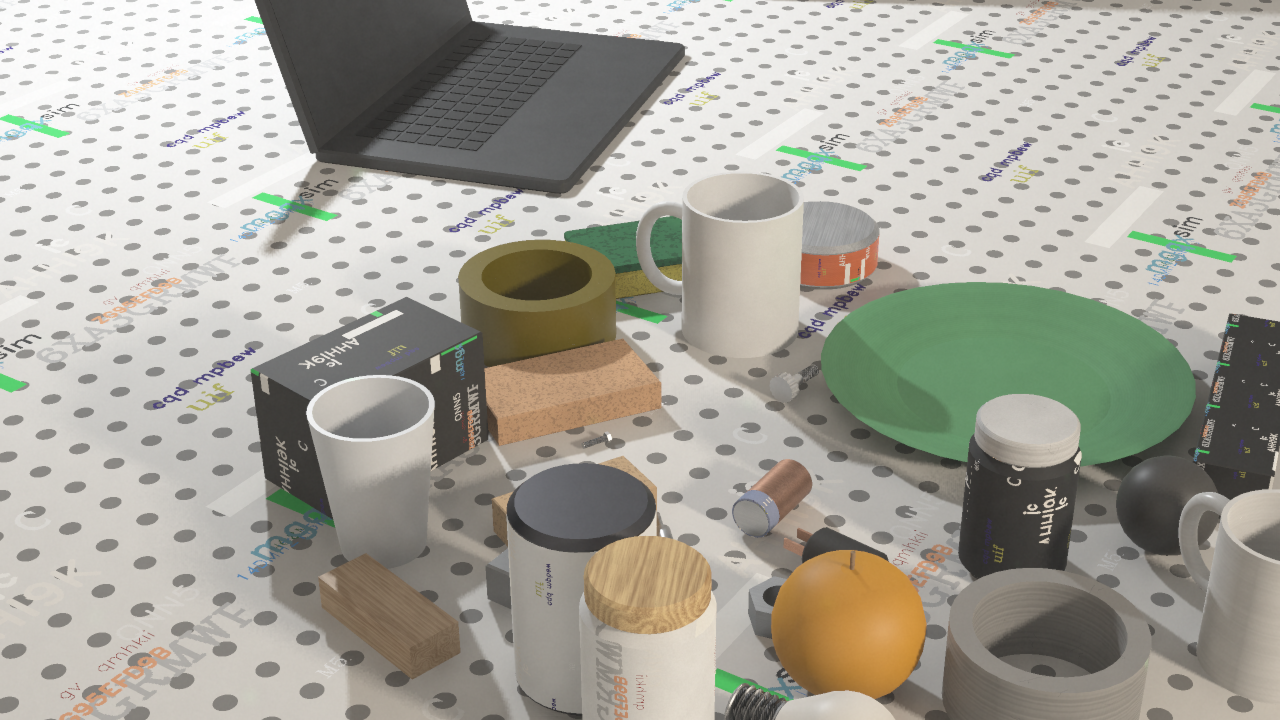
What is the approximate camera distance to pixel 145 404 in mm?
1179

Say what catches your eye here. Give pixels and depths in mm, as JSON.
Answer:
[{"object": "battery", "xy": [772, 498], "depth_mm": 1039}]

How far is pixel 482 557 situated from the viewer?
1.031 metres

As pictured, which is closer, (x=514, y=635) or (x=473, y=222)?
(x=514, y=635)

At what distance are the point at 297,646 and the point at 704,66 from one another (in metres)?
0.892

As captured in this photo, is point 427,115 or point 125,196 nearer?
point 125,196

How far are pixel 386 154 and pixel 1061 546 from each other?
73.1 centimetres

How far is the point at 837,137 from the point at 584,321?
0.442 m

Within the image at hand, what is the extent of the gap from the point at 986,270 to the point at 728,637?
0.477 metres

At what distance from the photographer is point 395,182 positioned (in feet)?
4.856

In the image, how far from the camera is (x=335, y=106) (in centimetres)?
154.0

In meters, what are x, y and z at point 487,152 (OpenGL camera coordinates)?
(-0.127, 0.173, -1.502)

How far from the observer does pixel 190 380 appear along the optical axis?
1.206m

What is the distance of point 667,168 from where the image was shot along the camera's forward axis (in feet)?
4.923

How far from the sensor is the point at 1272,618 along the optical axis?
89.3 centimetres

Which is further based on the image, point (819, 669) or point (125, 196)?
point (125, 196)

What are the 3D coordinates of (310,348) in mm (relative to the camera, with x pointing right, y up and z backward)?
(-198, 7, -1082)

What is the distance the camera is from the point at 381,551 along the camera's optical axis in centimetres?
101.4
